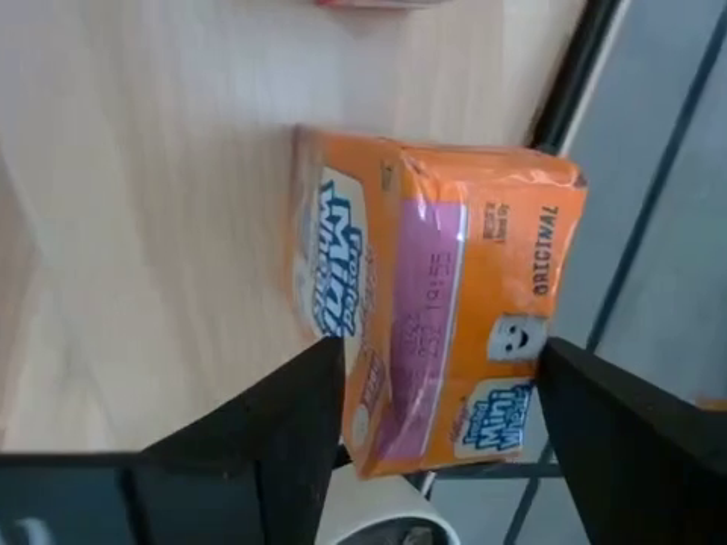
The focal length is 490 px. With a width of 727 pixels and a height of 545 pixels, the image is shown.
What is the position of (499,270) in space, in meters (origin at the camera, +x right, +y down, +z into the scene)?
(0.025, 0.000, 0.089)

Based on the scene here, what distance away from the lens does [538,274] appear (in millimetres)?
91

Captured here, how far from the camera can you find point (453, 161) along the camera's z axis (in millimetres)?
87

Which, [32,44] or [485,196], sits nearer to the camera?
[485,196]

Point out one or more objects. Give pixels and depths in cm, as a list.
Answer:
- orange box (436, 295): 8.8 cm

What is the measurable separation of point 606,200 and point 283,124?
158.9cm

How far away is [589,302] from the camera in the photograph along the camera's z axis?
1.626 metres

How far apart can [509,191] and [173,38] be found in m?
0.123

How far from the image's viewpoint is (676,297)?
71.13 inches

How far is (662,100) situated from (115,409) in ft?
5.880

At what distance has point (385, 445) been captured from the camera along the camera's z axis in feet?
0.322

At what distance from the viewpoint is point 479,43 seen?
0.198m

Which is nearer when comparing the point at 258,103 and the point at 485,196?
the point at 485,196

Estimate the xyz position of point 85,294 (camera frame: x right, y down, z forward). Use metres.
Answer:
(-0.091, 0.007, 0.166)

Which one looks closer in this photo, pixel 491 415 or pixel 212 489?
pixel 212 489

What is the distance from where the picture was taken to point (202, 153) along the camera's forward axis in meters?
0.166

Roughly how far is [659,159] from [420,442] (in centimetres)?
181.5

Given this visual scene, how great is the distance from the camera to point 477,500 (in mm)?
1676
